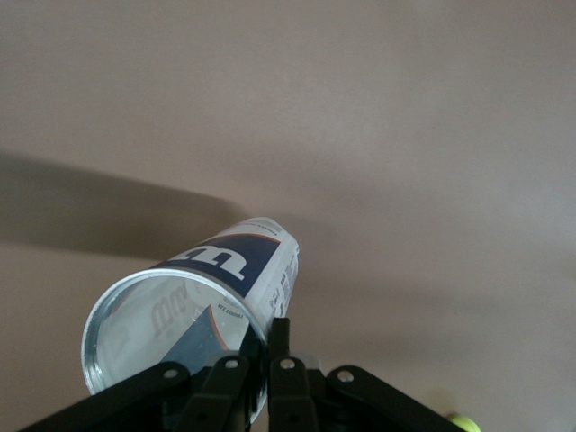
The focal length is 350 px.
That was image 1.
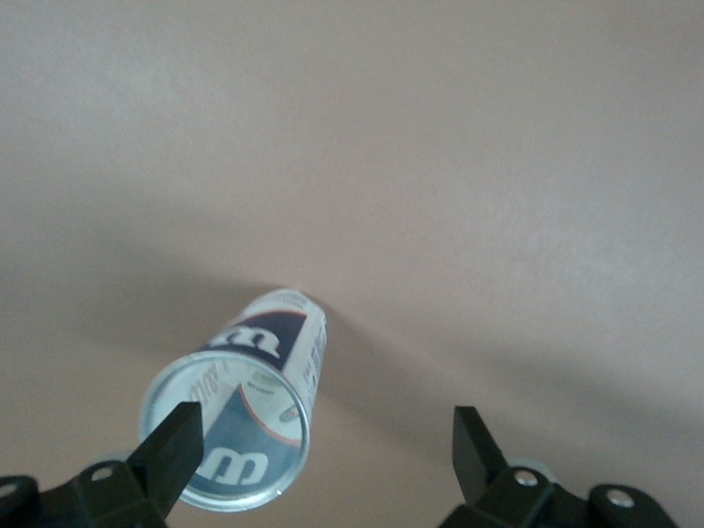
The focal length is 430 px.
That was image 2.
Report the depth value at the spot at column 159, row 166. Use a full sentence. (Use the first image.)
The distance between the lens and the spot at column 159, row 166 is 0.322 m.
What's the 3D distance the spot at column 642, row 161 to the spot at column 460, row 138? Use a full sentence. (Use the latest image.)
As the crow flies, the spot at column 642, row 161 to the spot at column 460, row 138 is 0.170 m.
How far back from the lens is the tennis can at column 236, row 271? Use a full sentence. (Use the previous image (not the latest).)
The distance from the camera to the tennis can at column 236, row 271 is 0.151 m.
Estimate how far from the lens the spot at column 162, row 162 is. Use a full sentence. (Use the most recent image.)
From where the picture was taken, the spot at column 162, row 162 is about 0.377 m away.
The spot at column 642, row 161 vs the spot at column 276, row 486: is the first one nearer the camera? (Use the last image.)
No.
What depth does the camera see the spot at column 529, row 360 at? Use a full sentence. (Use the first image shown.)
The distance between the camera and the spot at column 529, row 360 comes out to 0.766 m.
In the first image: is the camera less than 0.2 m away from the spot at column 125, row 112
No.
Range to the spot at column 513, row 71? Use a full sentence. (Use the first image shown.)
In camera coordinates, the spot at column 513, row 71 has a depth of 0.453 m.
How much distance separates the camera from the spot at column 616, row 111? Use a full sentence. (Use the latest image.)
The distance between the lens and the spot at column 616, row 111 is 0.380 m.
